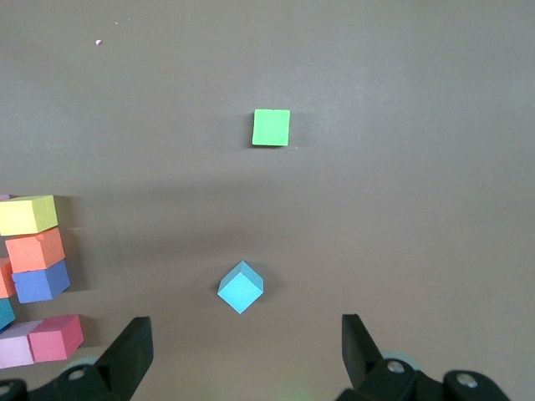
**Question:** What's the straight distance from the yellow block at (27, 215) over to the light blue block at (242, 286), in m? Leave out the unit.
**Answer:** 0.390

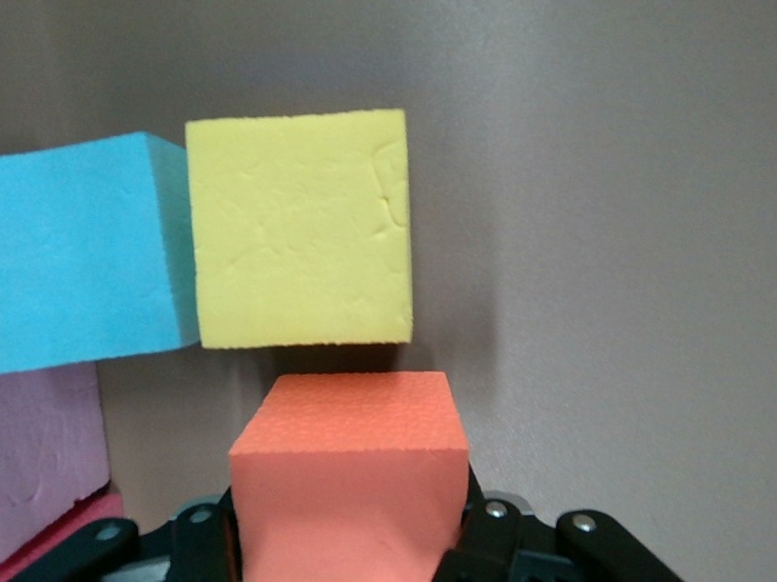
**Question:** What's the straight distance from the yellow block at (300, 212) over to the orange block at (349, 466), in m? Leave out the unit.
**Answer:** 0.065

